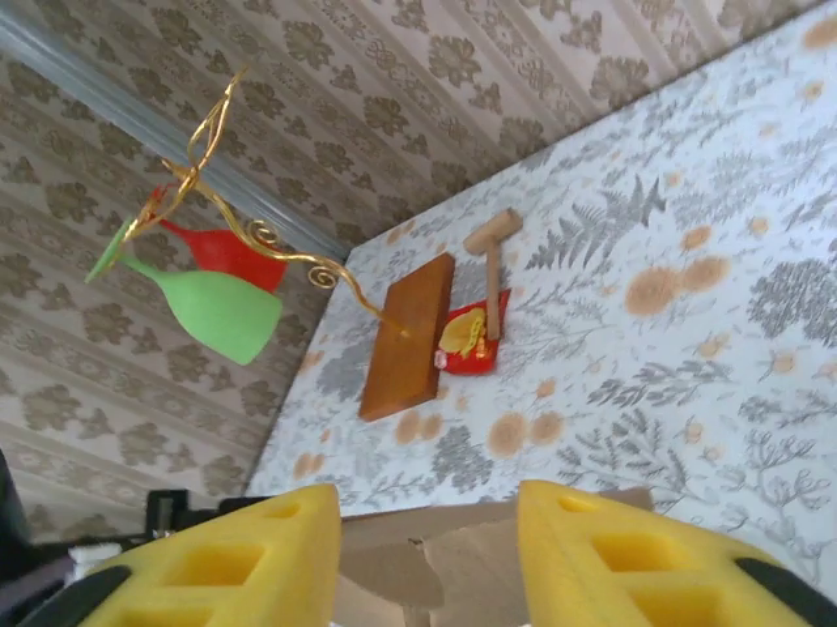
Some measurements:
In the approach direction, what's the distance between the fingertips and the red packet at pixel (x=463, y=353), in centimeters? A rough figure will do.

39 centimeters more.

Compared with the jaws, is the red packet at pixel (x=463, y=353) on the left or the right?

That's right.

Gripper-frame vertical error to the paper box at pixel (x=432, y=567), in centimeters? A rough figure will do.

You'd move 9 centimeters down.

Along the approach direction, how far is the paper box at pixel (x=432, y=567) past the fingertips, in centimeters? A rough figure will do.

Around 6 centimeters to go.

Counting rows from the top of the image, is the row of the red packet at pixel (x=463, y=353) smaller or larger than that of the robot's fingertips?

The row number is smaller for the red packet at pixel (x=463, y=353).

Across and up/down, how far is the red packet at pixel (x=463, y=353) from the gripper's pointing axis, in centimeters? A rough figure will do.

Shift 4 centimeters right and 19 centimeters down.

